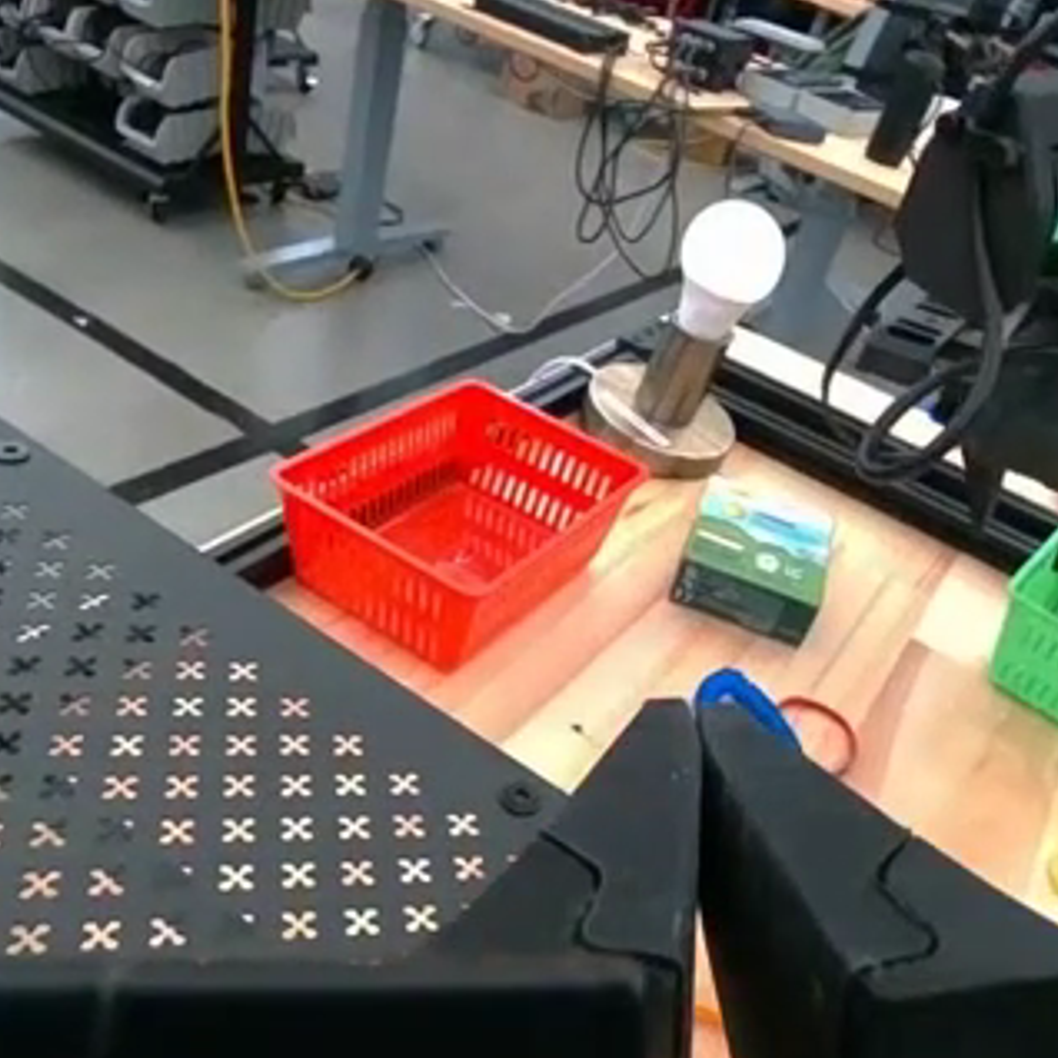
**Question:** In this image, is the red basket at column 450, row 510 narrower than 0.058 meters? Reply YES or NO.
**Answer:** NO

**Question:** Which object has the greater depth, the red basket at column 450, row 510 or the rack at column 91, row 34?
**Answer:** the rack

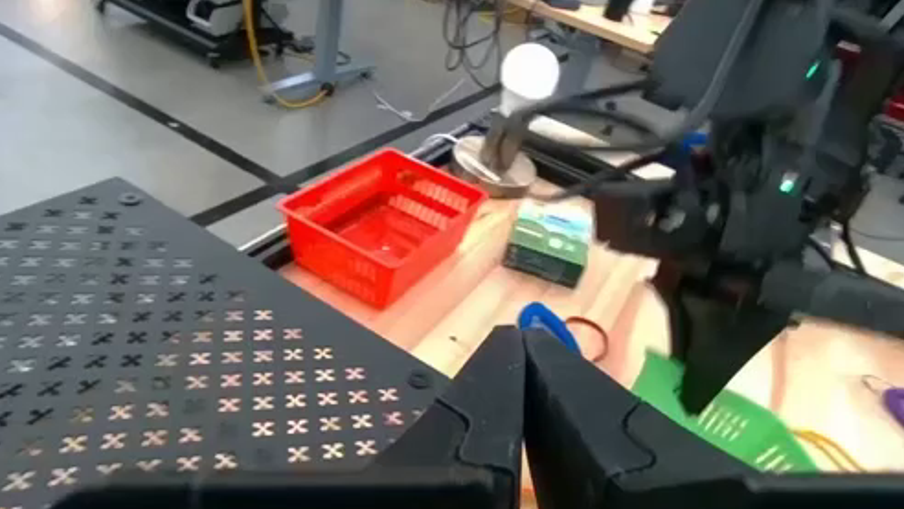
**Question:** Which object has the greater depth, the red basket at column 379, row 221 or the green basket at column 739, row 425?
**Answer:** the red basket

